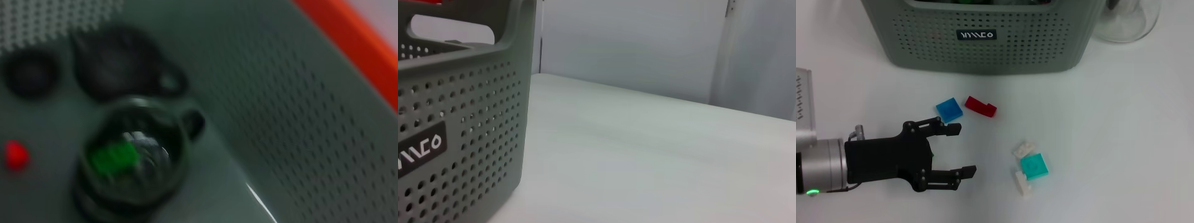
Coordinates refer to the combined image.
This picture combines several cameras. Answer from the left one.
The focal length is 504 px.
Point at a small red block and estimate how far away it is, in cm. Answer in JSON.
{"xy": [13, 154], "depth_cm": 39.8}
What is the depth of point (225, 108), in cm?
44.4
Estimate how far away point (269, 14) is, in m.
0.366
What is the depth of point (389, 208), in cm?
33.5
